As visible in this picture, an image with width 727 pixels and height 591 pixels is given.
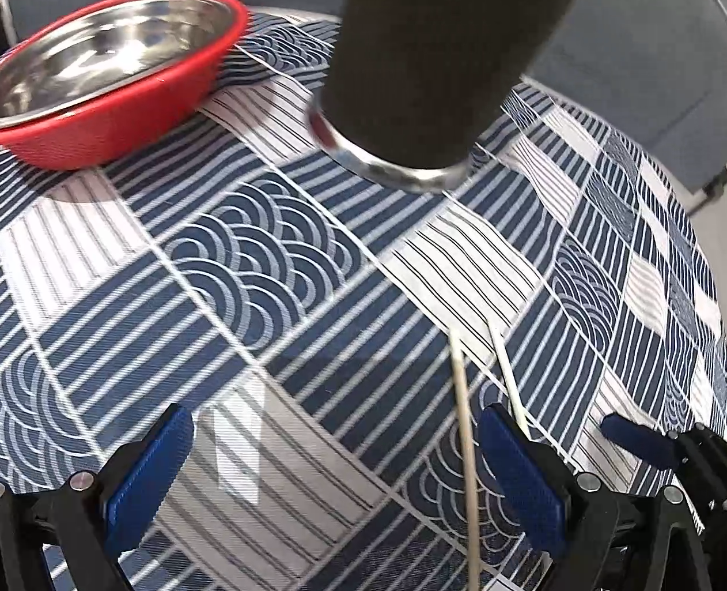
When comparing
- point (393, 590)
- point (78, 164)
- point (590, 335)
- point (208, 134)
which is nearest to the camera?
point (393, 590)

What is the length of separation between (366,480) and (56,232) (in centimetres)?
19.0

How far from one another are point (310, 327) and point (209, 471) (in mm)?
73

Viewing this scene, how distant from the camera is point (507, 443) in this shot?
0.297ft

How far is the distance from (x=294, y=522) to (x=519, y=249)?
0.193 m

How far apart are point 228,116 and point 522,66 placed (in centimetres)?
16.8

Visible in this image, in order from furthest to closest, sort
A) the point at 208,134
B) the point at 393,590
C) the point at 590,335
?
the point at 590,335 → the point at 208,134 → the point at 393,590

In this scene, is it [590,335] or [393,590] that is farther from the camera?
[590,335]

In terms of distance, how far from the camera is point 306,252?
0.161 meters

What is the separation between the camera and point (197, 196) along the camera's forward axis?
15.7 centimetres

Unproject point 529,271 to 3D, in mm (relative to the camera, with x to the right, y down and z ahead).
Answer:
(103, -15, 201)

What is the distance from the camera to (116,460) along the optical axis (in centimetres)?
6.5

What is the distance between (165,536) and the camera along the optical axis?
3.74 inches

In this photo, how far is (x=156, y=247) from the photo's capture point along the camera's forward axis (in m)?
0.141

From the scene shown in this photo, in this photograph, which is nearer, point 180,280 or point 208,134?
point 180,280

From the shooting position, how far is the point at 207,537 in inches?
3.96

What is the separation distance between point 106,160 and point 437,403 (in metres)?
0.208

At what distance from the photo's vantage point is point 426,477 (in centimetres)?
13.5

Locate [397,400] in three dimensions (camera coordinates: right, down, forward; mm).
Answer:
(15, 44, 146)

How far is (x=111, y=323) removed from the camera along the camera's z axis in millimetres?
122

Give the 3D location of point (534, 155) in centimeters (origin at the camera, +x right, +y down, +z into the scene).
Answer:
(15.2, -12.2, 26.7)

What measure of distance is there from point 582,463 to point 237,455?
0.607 ft

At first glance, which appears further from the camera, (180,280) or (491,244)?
(491,244)
